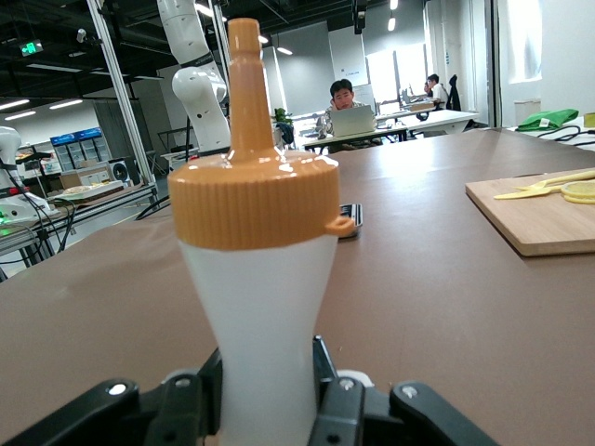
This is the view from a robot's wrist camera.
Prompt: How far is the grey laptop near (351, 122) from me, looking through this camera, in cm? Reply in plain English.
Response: From where the picture was taken, the grey laptop near (351, 122) is about 272.5cm away.

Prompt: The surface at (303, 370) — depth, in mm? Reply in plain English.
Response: Looking through the camera, the surface at (303, 370) is about 114mm away.

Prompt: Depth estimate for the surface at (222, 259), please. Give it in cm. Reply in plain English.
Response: In camera coordinates, the surface at (222, 259) has a depth of 9.3cm.

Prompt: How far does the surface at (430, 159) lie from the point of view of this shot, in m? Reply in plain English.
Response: Looking through the camera, the surface at (430, 159) is about 1.121m away.

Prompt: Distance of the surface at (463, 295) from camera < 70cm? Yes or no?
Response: yes

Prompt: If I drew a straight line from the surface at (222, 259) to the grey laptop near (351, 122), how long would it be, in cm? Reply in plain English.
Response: In the real scene, the surface at (222, 259) and the grey laptop near (351, 122) are separated by 277.8cm, point to point.

